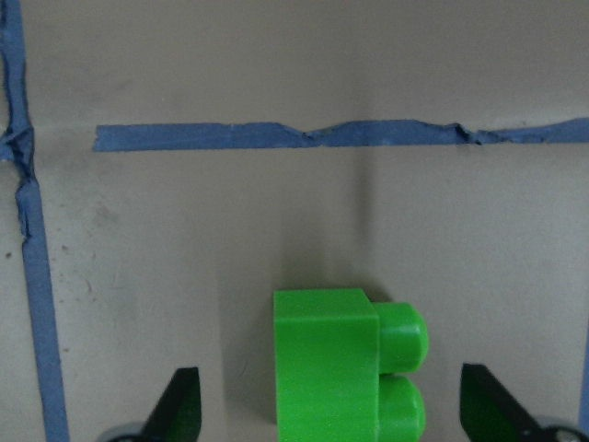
The nearer to the camera, of the spot at (454, 261) and the spot at (297, 401), is the spot at (297, 401).
The spot at (301, 80) lies at roughly 16.8 centimeters from the camera.
The spot at (24, 173) appears at a camera distance of 16.9 centimeters.
From where the picture was taken, the spot at (119, 225) is about 17.4 centimeters away.
The depth of the spot at (511, 14) is 16.7 centimeters.
The 3D distance between the spot at (511, 14) and the spot at (24, 173) comes to 20.2 centimeters.
The distance from the camera to the spot at (315, 29) is 16.5 centimeters.
